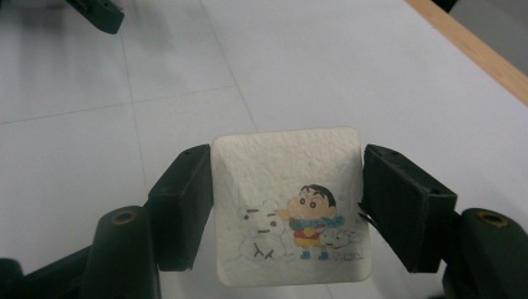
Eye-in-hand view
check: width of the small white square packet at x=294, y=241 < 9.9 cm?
yes
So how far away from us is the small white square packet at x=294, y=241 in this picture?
It's 85 mm away.
